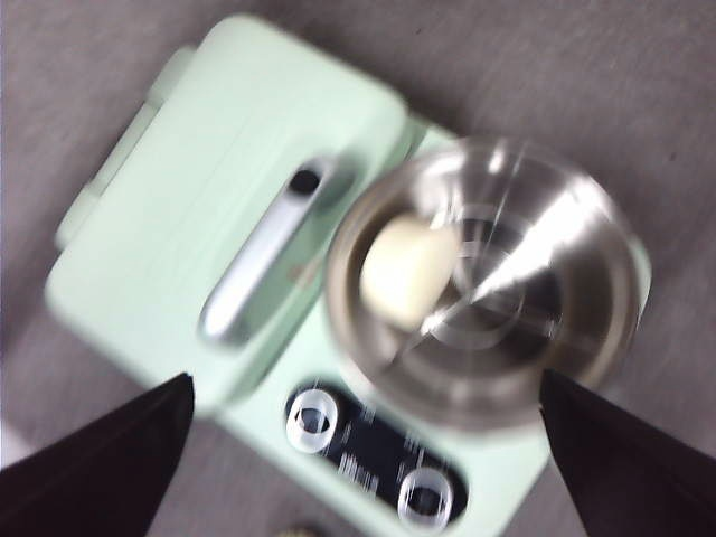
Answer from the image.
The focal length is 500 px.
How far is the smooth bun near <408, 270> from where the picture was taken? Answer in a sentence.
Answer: Looking through the camera, the smooth bun near <408, 270> is about 10 inches away.
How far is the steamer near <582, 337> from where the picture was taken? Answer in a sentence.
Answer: Looking through the camera, the steamer near <582, 337> is about 10 inches away.
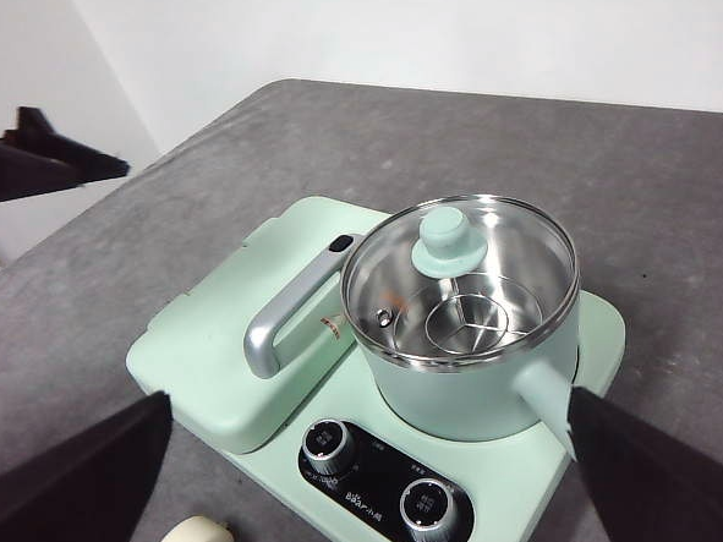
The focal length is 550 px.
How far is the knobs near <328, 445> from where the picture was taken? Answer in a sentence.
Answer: Looking through the camera, the knobs near <328, 445> is about 15 inches away.
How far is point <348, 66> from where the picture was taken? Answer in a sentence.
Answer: Looking through the camera, point <348, 66> is about 38 inches away.
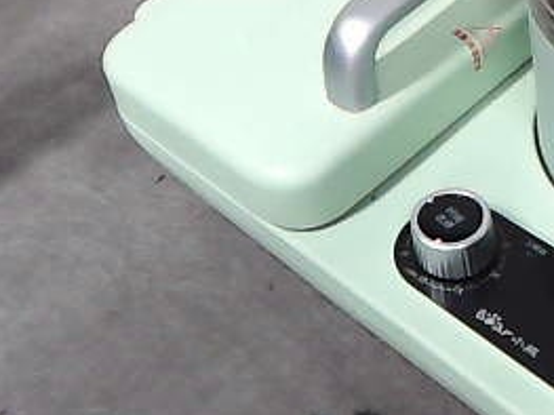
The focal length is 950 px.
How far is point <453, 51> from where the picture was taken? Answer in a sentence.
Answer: Looking through the camera, point <453, 51> is about 17 inches away.
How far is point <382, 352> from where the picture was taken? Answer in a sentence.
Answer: Looking through the camera, point <382, 352> is about 17 inches away.
